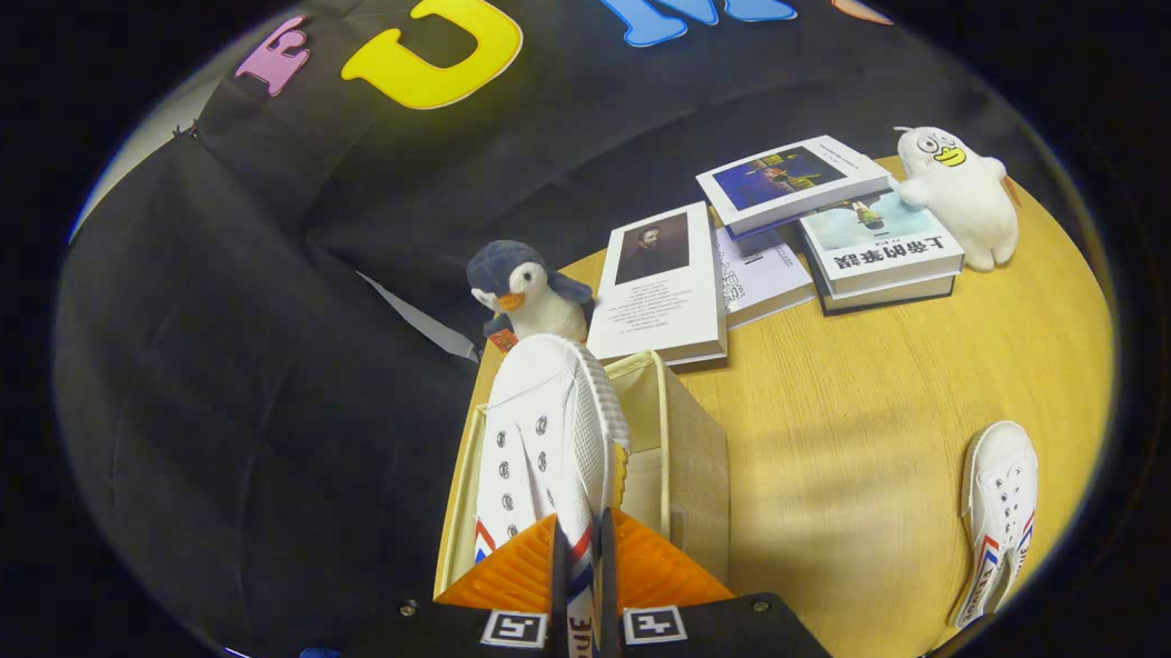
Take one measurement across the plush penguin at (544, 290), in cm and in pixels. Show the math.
Actual size ≈ 16.1 cm
Endpoints: (470, 289), (590, 291)
Size in pixels = √((590 − 470)² + (291 − 289)²) = 120 px
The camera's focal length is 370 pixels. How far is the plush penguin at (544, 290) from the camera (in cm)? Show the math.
Depth = focal length × actual size ÷ size in pixels = 370 × 16.1 ÷ 120 = 49.6 cm
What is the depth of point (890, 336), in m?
0.29
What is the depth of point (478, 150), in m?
0.59
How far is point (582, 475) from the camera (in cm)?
13.4
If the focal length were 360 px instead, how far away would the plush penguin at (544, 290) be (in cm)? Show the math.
Depth = focal length × actual size ÷ size in pixels = 360 × 16.1 ÷ 120 = 48.3 cm
